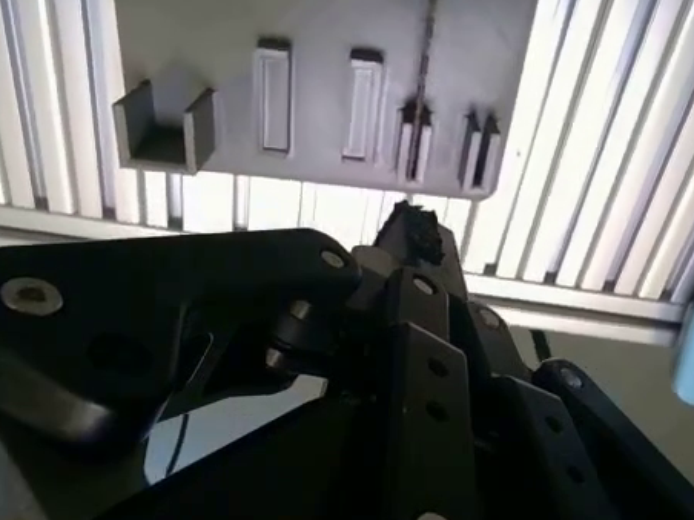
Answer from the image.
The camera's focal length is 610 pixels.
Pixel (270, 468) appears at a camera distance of 2.8 in.
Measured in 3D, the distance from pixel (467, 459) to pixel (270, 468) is 1.0 in.
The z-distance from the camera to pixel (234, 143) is 13.5 in.
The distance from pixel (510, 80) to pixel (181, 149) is 6.9 in.
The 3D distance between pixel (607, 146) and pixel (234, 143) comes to 8.2 in.
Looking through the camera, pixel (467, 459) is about 2.9 in away.
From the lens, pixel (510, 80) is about 12.2 in away.
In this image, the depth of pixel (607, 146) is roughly 13.1 in.
